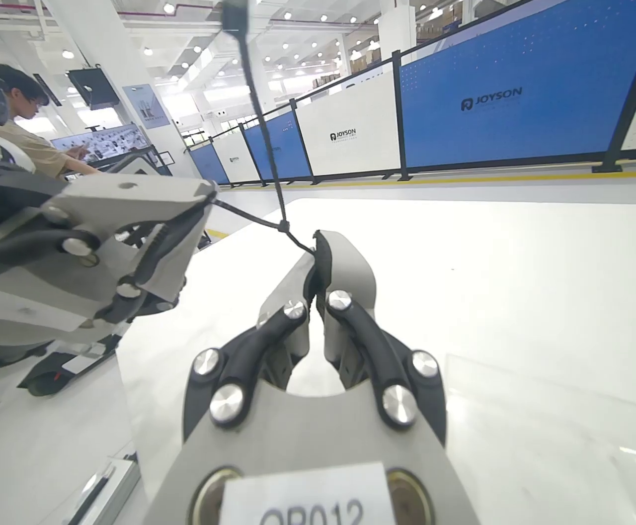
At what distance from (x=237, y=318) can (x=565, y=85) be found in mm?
2384

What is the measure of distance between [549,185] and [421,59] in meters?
1.355

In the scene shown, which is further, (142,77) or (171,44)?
(171,44)

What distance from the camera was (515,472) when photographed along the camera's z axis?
141 mm

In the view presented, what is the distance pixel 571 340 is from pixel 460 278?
0.357 ft

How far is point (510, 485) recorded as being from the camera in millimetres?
137

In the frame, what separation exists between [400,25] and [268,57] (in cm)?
415.5

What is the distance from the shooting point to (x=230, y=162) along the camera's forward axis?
3.703 meters

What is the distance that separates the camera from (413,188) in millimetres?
2072

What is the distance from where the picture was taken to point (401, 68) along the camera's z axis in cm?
189.7

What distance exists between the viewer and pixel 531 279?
0.258 m

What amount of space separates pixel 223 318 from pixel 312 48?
810.2cm

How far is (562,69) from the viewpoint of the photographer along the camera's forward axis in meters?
1.434

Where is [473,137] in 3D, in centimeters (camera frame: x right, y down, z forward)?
(127.5, -96.4, 189.1)

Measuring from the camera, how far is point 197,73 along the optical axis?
6.262 m

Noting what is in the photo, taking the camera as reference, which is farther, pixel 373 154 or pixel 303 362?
pixel 373 154

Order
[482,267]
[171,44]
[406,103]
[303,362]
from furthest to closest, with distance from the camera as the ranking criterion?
[171,44] > [406,103] > [482,267] > [303,362]

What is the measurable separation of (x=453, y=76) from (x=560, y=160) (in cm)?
101.5

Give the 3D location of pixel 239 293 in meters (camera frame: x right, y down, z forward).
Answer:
(-0.145, 0.072, 0.394)

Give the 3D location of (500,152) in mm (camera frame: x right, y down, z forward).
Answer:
(1467, -819, 1851)

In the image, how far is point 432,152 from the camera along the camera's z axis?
2.128 meters

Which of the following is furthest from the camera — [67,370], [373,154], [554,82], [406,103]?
[373,154]

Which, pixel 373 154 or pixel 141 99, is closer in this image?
pixel 373 154
